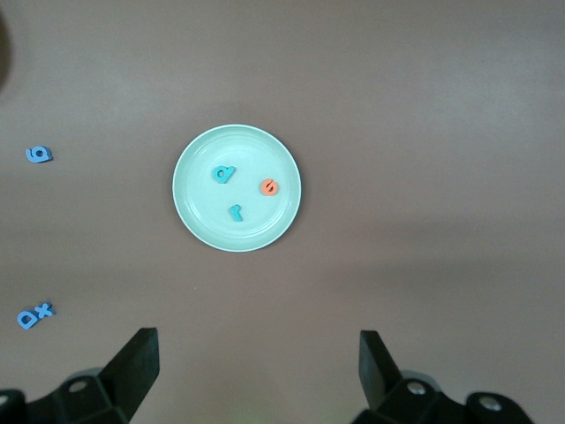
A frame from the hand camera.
(1) Tell me the distance from the viewpoint to the point at (236, 339). Answer in centimetres.
Solution: 60.4 cm
(2) If you measured straight from the green plate @ (198, 225) to the point at (390, 323) with a ruler, what would you get (centimetres)?
Solution: 37.3 cm
(3) How far is the green plate @ (198, 225) from me, looking through this camera (centimetres)?
Solution: 54.8 cm
(4) Is the point at (384, 294) less than 80 cm away from where the picture was taken?
Solution: yes
(5) Looking at this photo, what's the depth of the point at (154, 391) (centimetres)?
Solution: 62.4 cm
(6) What distance is the point at (63, 338) from the camera at (centimetres)?
Solution: 60.3 cm
